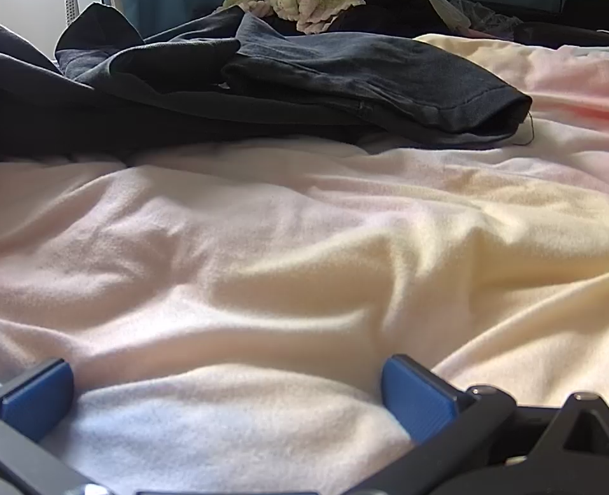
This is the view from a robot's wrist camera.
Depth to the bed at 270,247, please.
7.5in
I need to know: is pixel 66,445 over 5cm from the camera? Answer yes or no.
Yes
